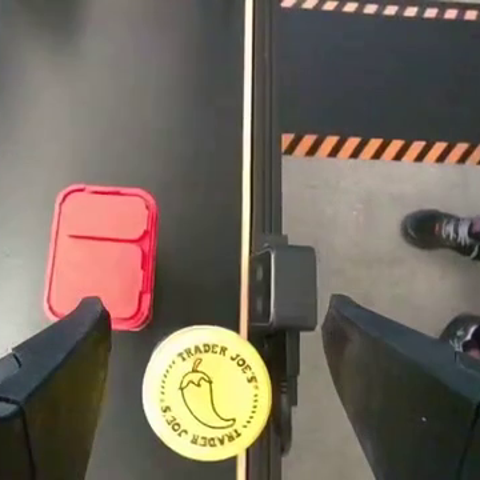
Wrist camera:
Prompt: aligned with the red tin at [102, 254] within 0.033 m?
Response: No.

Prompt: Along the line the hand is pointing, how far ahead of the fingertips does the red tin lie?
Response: 0.083 m.

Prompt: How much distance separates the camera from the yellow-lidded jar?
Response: 0.158 m.

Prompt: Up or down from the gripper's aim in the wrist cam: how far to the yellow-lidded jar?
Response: 0.050 m down.

